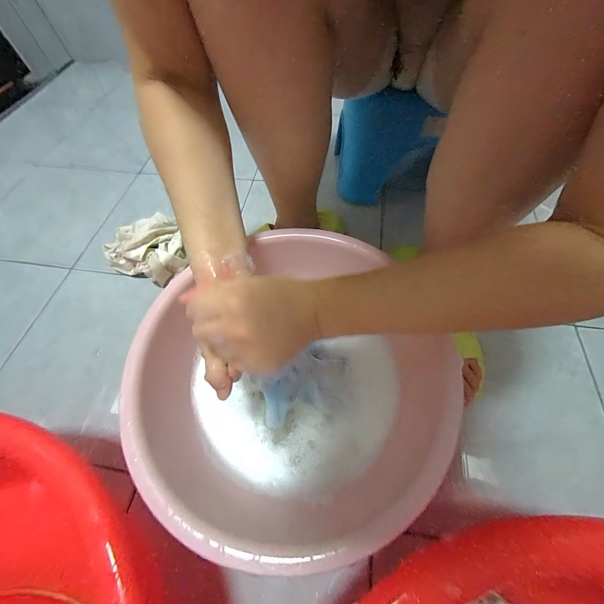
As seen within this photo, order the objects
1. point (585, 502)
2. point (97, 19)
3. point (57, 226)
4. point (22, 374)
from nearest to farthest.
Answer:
1. point (585, 502)
2. point (22, 374)
3. point (57, 226)
4. point (97, 19)

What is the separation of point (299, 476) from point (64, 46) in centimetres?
154.4

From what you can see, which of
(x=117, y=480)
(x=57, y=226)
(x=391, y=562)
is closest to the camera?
(x=391, y=562)

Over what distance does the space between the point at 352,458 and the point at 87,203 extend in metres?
0.748

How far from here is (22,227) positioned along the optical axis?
0.596m

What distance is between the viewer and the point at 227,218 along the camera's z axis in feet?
0.890

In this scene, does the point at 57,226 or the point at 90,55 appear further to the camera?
the point at 90,55

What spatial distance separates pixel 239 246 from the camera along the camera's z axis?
277 mm

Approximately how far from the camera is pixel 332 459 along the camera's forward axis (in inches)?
13.16

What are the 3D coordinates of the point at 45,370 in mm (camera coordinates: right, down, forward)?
(-407, 106, 436)

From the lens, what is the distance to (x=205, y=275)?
0.253 metres

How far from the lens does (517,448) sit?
35.1 cm

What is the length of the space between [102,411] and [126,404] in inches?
7.62

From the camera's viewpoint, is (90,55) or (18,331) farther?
(90,55)

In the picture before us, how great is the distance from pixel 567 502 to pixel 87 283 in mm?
791

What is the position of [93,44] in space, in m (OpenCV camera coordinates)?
(-0.786, -0.970, 1.009)

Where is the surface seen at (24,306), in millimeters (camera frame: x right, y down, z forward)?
(-512, 6, 503)

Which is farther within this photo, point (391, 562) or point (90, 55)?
point (90, 55)

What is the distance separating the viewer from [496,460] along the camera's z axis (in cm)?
34.9

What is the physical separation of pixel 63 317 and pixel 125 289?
4.29 inches

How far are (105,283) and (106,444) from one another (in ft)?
0.970

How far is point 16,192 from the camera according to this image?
67.6 centimetres

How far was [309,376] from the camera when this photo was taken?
31.4 centimetres
